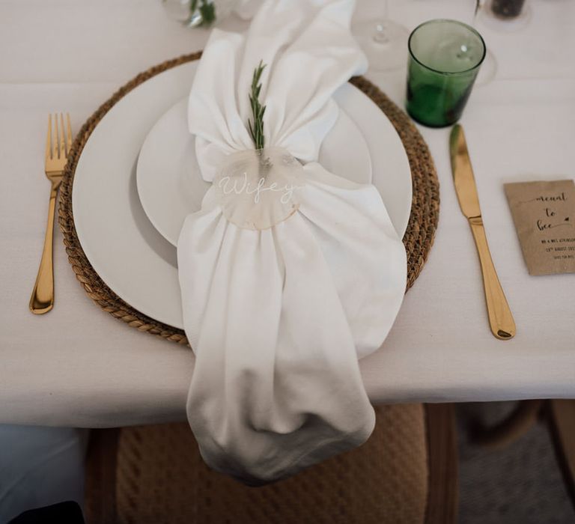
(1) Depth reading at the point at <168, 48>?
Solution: Relative to the camera, the point at <168, 48> sits at a depth of 821 millimetres.
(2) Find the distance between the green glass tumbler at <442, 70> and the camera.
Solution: The green glass tumbler at <442, 70> has a depth from the camera of 729 millimetres.
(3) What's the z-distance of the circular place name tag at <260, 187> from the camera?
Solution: In camera coordinates, the circular place name tag at <260, 187> has a depth of 645 millimetres.
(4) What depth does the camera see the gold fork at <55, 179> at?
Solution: The gold fork at <55, 179> lies at roughly 718 millimetres from the camera.
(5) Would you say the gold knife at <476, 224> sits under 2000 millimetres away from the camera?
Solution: yep
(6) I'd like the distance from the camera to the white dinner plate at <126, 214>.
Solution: From where the picture was taken, the white dinner plate at <126, 214> is about 670 millimetres away.
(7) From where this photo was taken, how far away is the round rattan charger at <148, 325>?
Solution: Seen from the camera, the round rattan charger at <148, 325> lies at a depth of 632 millimetres.
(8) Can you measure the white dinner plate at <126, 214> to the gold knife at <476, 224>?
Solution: The 3D distance between the white dinner plate at <126, 214> and the gold knife at <476, 224> comes to 304 millimetres.
